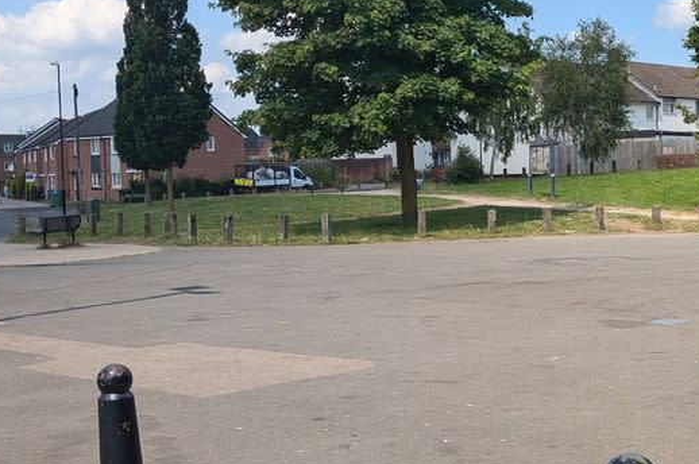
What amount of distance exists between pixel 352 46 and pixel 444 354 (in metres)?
20.6

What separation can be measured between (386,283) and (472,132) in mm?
17560

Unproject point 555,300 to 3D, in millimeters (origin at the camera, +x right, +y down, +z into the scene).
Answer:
(2704, 899, 13634)

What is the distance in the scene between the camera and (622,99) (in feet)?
202

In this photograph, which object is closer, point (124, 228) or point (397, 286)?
point (397, 286)

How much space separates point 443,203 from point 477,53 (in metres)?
13.5

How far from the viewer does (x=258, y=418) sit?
7.17 m

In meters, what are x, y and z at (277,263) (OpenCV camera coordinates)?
(-1.49, 0.66, 21.28)

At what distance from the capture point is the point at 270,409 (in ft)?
24.5

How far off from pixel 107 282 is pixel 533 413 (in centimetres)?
1238

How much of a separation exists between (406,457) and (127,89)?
55.3m

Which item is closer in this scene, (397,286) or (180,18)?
(397,286)

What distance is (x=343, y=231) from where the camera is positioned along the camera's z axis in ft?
103

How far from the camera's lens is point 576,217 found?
105 feet

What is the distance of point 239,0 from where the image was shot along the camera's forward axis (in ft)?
103

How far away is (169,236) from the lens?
104ft

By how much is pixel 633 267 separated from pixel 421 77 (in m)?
12.2

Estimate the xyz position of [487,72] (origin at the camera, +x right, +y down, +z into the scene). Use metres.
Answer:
(3.81, -4.41, 28.82)

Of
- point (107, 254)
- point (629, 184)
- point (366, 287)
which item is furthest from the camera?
point (629, 184)

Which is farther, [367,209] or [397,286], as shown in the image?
[367,209]

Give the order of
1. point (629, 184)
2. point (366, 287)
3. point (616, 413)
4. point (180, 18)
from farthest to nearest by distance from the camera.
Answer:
1. point (180, 18)
2. point (629, 184)
3. point (366, 287)
4. point (616, 413)

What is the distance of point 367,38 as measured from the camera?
28.4 m

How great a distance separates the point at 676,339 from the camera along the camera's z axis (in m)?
10.1
